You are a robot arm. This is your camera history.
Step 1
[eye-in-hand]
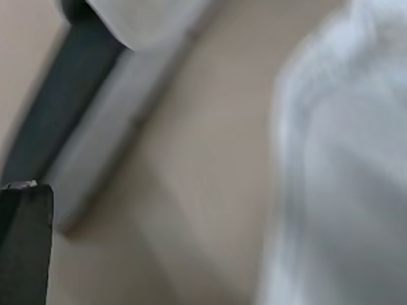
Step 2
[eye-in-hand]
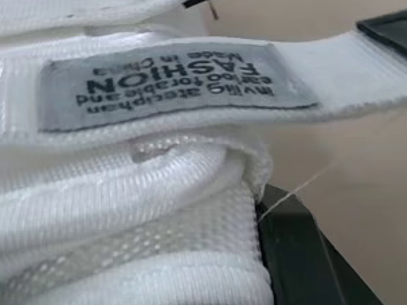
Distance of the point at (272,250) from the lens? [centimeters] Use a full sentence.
Measured from the camera, the point at (272,250) is 6.8 centimetres away.
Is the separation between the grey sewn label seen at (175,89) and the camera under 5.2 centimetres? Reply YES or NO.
NO.
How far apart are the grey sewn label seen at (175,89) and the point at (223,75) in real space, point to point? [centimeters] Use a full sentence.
Measured point to point, the grey sewn label seen at (175,89) and the point at (223,75) are 0.8 centimetres apart.
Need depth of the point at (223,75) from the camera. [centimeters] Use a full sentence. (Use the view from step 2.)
The distance between the lens and the point at (223,75) is 7.4 centimetres.
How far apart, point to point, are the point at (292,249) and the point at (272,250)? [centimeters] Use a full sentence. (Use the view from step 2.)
Measured point to point, the point at (292,249) and the point at (272,250) are 0.3 centimetres apart.
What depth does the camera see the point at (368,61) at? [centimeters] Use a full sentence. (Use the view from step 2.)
Measured from the camera, the point at (368,61) is 8.1 centimetres away.
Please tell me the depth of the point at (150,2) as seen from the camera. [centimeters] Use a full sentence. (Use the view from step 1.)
Seen from the camera, the point at (150,2) lies at a depth of 23.4 centimetres.
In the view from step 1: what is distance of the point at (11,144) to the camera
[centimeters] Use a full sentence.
The camera is separated from the point at (11,144) by 28.2 centimetres.
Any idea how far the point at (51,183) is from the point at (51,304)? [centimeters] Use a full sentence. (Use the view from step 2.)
Taking depth into account, the point at (51,183) and the point at (51,304) are 1.4 centimetres apart.
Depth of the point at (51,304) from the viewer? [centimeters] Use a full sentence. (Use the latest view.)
In camera coordinates, the point at (51,304) has a depth of 6.0 centimetres.
